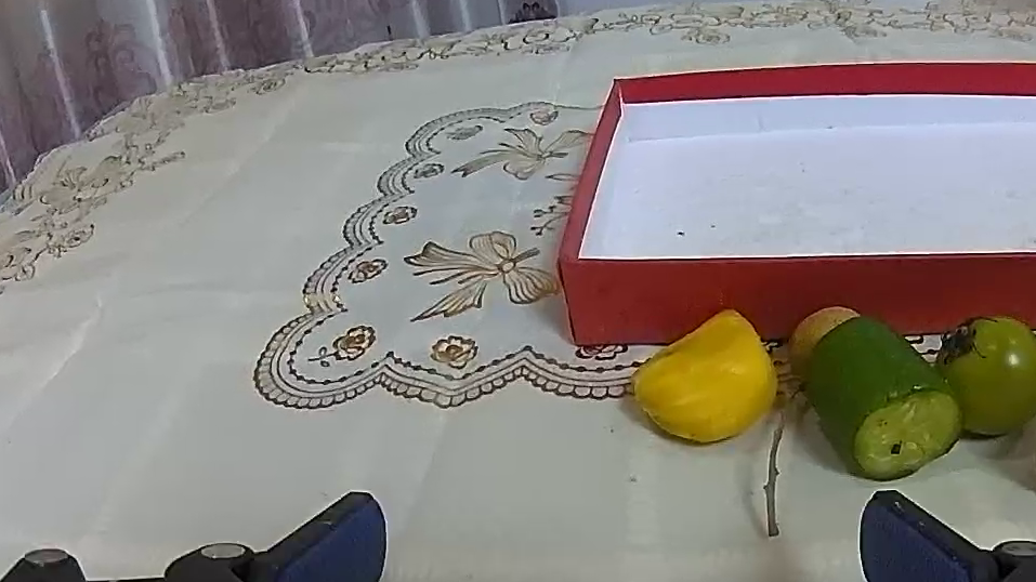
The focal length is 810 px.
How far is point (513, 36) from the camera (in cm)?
63.5
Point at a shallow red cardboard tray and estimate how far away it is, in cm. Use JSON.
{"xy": [957, 290], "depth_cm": 24.8}
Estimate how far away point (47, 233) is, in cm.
43.2
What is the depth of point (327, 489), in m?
0.23
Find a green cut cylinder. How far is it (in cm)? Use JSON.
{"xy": [883, 412], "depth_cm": 20.0}
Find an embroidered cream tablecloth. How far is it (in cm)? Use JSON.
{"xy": [145, 369], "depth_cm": 29.3}
